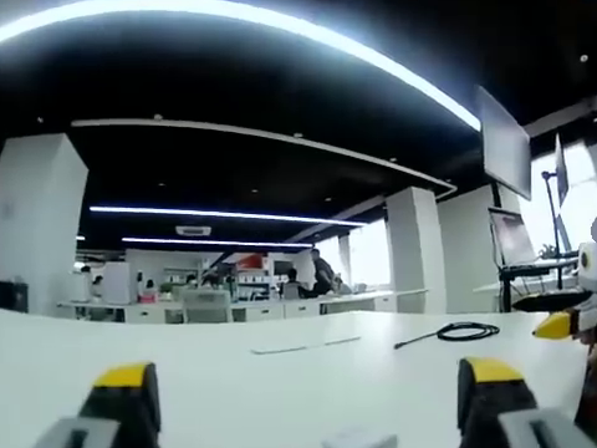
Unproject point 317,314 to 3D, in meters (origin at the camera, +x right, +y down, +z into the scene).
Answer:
(0.208, 0.977, 2.726)

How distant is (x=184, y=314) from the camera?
6.670ft

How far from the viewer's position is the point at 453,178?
14.634 ft

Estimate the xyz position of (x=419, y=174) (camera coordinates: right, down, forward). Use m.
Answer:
(2.145, -0.906, 4.261)

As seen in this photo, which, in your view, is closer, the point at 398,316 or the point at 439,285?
the point at 398,316

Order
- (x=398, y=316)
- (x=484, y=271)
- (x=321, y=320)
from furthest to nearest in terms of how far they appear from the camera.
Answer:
(x=484, y=271)
(x=321, y=320)
(x=398, y=316)

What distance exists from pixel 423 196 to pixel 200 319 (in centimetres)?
453.2

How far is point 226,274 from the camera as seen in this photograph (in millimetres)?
6058

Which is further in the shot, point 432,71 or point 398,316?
point 432,71

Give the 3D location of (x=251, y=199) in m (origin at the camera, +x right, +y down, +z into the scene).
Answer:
(-0.905, -0.477, 5.033)

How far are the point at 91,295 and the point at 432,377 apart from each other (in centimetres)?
286.6

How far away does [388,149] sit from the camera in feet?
12.122

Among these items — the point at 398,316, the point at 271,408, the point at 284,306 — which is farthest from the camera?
the point at 284,306

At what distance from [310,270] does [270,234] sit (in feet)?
4.326

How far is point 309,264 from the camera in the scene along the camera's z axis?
6.318m

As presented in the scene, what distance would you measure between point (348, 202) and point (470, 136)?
9.719 feet

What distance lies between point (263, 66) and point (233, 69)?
285mm

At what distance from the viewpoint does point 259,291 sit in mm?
6105

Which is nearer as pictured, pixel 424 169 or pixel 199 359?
pixel 199 359

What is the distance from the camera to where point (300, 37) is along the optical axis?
1881 mm

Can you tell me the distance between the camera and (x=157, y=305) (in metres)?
2.099

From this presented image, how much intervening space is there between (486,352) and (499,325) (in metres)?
0.249

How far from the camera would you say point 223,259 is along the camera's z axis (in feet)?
21.215
